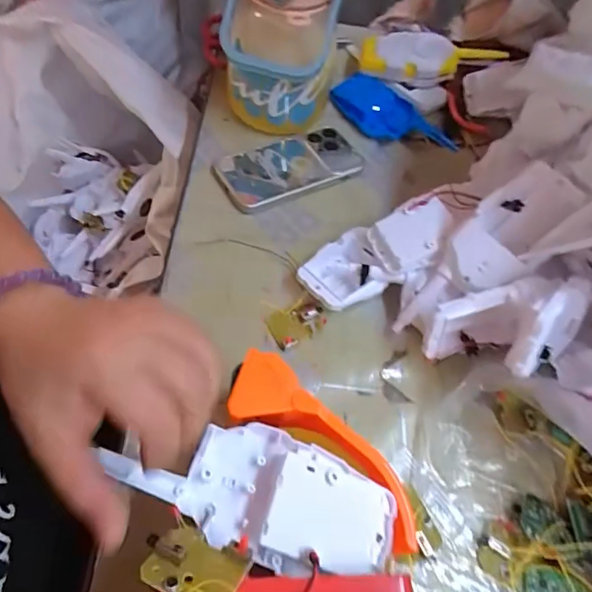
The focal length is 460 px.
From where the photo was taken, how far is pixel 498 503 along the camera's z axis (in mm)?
333

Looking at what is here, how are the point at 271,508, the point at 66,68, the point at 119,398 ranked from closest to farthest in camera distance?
the point at 119,398 → the point at 271,508 → the point at 66,68

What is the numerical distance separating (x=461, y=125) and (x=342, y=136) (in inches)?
5.77

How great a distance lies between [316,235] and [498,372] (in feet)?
0.64

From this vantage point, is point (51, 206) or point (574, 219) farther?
point (51, 206)

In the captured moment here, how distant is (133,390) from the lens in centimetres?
19.2

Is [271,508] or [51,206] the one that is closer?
[271,508]

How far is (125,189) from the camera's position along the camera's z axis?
1.965ft

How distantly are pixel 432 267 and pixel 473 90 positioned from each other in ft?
0.93

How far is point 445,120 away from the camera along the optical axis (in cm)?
55.1

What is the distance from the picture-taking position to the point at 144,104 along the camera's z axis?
0.52m

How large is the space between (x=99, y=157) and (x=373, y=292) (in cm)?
45.7

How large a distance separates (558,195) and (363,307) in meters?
0.17

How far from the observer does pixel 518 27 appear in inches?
21.05

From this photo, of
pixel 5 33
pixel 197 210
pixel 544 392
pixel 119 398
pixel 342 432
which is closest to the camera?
pixel 119 398

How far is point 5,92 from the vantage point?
60.6cm

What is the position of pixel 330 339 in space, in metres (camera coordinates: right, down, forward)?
(0.028, 0.035, 0.383)

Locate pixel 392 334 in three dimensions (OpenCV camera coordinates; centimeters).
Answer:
(8.0, 3.2, 38.8)

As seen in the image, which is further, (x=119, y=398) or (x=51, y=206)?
(x=51, y=206)

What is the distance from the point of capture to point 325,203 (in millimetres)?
458

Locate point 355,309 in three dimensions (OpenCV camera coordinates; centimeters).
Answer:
(5.0, 1.1, 39.4)

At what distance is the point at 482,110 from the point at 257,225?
30.6cm

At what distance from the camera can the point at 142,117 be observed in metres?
0.51
